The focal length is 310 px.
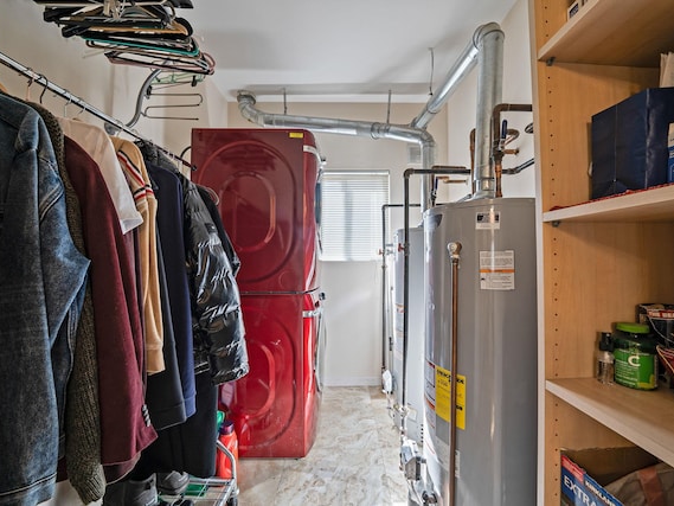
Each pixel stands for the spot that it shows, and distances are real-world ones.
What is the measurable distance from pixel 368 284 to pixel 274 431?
156cm

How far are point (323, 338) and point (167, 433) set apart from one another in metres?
1.68

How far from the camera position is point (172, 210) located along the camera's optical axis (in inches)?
42.0

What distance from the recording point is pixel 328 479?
1.84 meters

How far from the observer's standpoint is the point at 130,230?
32.9 inches

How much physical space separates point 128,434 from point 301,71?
2601 mm

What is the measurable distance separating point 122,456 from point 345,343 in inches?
99.2

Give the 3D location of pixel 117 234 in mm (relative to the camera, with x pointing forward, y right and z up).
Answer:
(757, -511, 45)

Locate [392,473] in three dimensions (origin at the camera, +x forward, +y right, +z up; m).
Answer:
(1.89, 0.34, -1.34)

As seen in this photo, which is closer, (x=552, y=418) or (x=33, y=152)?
(x=33, y=152)

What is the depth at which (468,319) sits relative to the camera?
3.34 ft

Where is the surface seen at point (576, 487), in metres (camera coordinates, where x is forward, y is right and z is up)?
(0.72, 0.57, -0.56)

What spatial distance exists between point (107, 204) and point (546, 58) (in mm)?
1128

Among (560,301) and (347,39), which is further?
(347,39)

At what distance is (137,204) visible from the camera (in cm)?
91

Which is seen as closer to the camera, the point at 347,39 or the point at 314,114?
the point at 347,39

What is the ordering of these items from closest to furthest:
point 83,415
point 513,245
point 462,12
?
point 83,415 → point 513,245 → point 462,12

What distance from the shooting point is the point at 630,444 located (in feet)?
2.60

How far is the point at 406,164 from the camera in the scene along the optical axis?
3.09 m

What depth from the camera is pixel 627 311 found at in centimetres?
79

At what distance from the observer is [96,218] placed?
0.72 metres

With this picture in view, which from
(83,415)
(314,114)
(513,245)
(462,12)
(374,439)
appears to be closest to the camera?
(83,415)

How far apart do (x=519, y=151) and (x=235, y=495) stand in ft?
7.89
